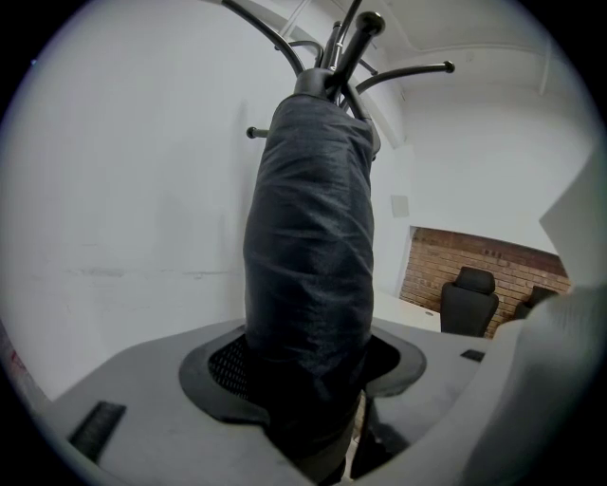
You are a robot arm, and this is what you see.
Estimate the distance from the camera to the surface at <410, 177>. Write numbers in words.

one hundred fifteen centimetres

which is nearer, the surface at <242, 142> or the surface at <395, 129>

the surface at <242, 142>

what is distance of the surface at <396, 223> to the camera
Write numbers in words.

one hundred twenty-seven centimetres

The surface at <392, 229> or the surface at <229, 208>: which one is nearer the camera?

the surface at <229, 208>

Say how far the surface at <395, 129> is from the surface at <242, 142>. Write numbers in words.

one hundred forty-seven centimetres

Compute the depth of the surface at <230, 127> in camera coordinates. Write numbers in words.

thirty-three centimetres

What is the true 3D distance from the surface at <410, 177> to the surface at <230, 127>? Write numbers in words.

one hundred fifty-three centimetres

